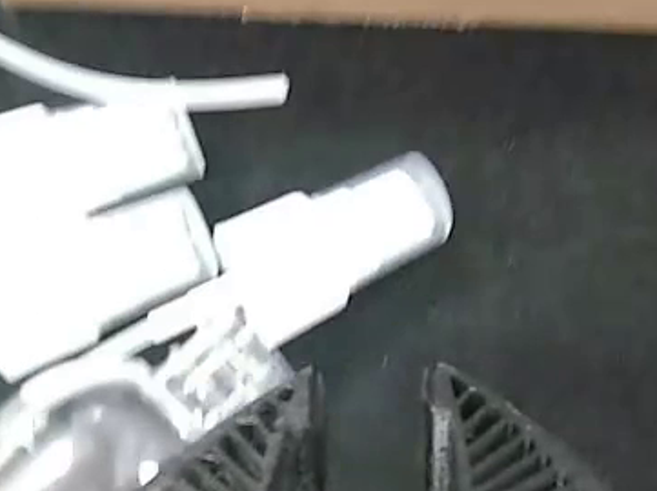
Q1. i need the depth for the spot at <255, 117>
I need it in inches.
A1. 6.9

Q2. How much distance lies between the spot at <62, 279> and the spot at <525, 73>, point to point in inches?
A2. 4.1

Q3. Quick sanity check: the spot at <62, 279> more than 10 inches out from the camera?
A3. No.

Q4. How much distance lies between the spot at <313, 62> and the spot at <479, 317>, point to point in inches?
A4. 2.6

Q5. How far does the camera sit from the spot at <268, 191> in inches?
A5. 6.7

Q6. Quick one: depth of the spot at <455, 268> in inches?
A6. 6.6

